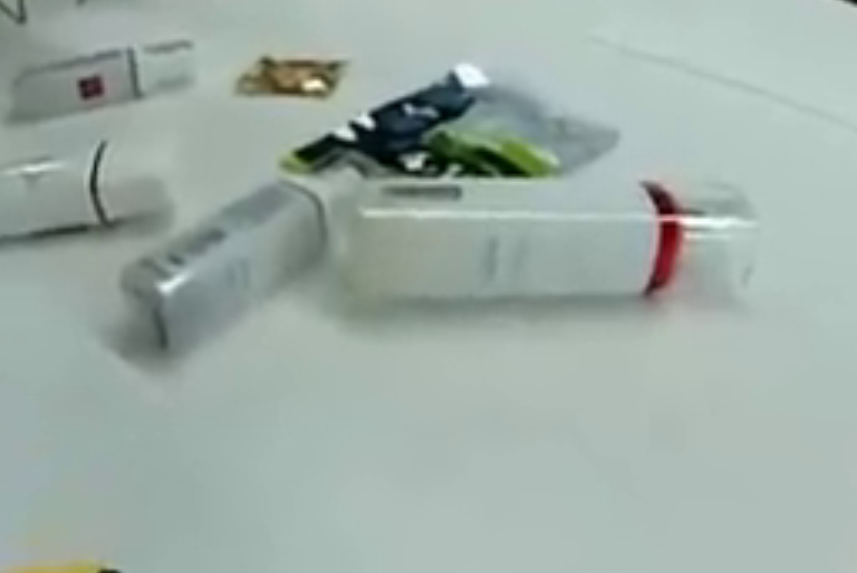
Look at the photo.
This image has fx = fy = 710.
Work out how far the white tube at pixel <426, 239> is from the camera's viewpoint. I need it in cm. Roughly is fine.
26 cm
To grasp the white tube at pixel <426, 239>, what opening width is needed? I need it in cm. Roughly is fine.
4 cm
